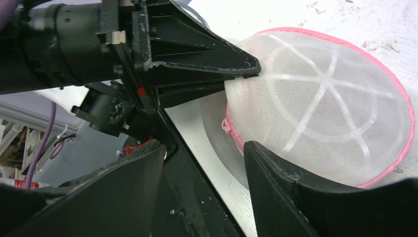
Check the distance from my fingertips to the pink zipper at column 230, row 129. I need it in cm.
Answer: 2.3
